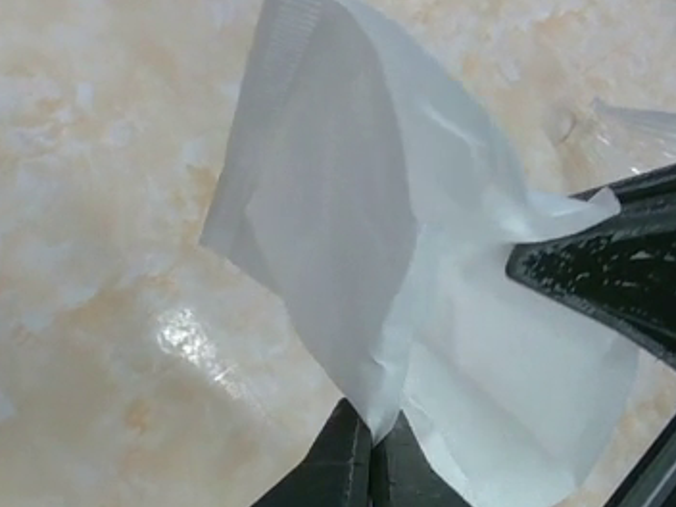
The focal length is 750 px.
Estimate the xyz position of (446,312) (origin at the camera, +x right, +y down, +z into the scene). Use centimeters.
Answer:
(2.2, 1.2, 15.2)

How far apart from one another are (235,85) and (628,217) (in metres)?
0.27

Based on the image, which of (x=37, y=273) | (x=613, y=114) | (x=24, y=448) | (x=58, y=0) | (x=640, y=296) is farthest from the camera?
(x=613, y=114)

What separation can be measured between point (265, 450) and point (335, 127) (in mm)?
238

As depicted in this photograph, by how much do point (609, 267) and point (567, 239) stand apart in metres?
0.01

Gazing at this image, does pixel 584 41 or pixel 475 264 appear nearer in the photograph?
pixel 475 264

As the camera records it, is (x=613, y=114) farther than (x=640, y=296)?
Yes

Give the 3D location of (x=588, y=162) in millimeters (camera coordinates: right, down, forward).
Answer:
(164, -59, 492)

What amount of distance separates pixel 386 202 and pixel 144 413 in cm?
23.1

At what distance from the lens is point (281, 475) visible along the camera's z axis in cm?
34.4

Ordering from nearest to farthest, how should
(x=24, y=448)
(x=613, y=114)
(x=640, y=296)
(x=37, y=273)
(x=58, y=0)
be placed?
(x=640, y=296), (x=24, y=448), (x=37, y=273), (x=58, y=0), (x=613, y=114)

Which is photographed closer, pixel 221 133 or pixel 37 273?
pixel 37 273

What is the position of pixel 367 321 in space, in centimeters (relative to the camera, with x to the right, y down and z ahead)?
(0.5, 1.1, 12.5)

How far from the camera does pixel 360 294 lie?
5.01 inches

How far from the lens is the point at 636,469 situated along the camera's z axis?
44.7 cm

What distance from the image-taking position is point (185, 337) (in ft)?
1.12

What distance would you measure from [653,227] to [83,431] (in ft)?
0.82

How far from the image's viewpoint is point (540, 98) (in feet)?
1.59

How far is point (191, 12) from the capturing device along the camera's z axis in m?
0.38

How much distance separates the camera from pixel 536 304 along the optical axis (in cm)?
16.7

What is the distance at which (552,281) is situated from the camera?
15.9 centimetres

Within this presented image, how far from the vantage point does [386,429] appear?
0.407 feet

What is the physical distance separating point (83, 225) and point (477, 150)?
232 millimetres
